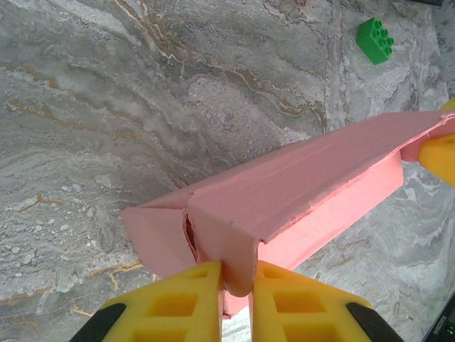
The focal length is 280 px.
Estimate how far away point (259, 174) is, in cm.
10.9
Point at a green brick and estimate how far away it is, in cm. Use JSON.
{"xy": [373, 39], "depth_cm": 34.2}
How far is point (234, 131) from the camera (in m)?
0.236
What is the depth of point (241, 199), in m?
0.092
